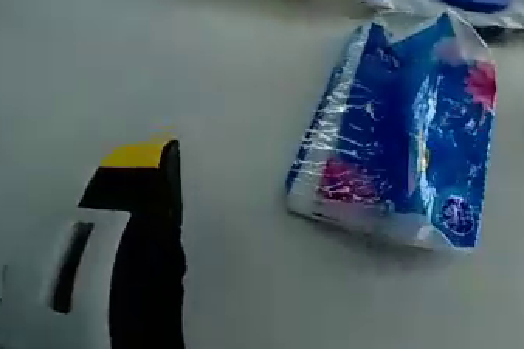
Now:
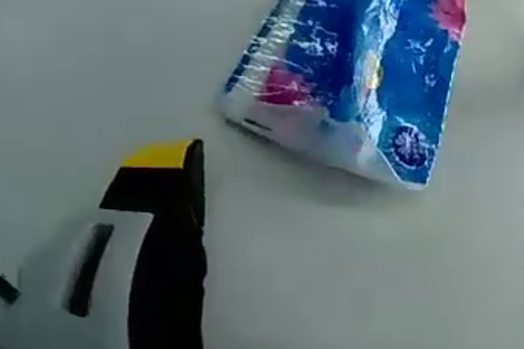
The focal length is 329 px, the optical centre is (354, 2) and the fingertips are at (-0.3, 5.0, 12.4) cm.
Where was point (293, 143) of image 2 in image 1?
[357, 228]
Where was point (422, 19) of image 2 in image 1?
[458, 94]
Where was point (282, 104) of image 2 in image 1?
[344, 194]
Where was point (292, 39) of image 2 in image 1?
[342, 129]
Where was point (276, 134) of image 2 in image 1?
[342, 222]
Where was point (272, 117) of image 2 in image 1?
[336, 207]
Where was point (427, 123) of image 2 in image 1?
[469, 191]
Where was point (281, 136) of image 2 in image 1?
[346, 223]
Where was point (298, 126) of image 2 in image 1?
[361, 212]
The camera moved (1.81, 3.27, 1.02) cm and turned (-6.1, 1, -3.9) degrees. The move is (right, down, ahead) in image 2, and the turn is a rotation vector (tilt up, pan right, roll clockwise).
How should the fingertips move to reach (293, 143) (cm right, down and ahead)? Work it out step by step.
Match in image 1: (357, 228)
Lens distortion: large, but it mostly cancels out here
With the camera's turn undone = (357, 228) rotated by (6.1, -1, 3.9) degrees = (338, 179)
Shift in x = 338 - 293 = 45 px
Pixels from centre = 338 - 354 = -16 px
Depth = (focal length · move right - pixels from centre · move ahead) / shift = (329 · 1.81 - (-16) · 1.02) / 45 = (595.49 - (-16.32)) / 45 = 611.81 / 45 = 13.6 cm
Right of the camera ≈ -2.7 cm
Down from the camera ≈ 6.3 cm
From the fingertips = (right, down, depth) - fingertips = (-2.7, 6.3, 13.6) - (-0.3, 5.0, 12.4) = (-2.4, 1.3, 1.2) cm
Between the fingers? maybe
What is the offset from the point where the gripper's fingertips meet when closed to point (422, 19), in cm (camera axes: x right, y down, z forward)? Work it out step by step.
Match in image 1: (458, 94)
Lens distortion: too large to triangulate
Depth by eye ≈ 18.4 cm
Right of the camera = (x - centre x) · depth / focal length = (422 - 354) · 18.4 / 329 = 3.8 cm
Down from the camera = (y - centre y) · depth / focal length = (19 - 2) · 18.4 / 329 = 1.0 cm
From the fingertips = (right, down, depth) - fingertips = (3.8, 1.0, 18.4) - (-0.3, 5.0, 12.4) = (4.1, -4.0, 6.0) cm
Between the fingers? no
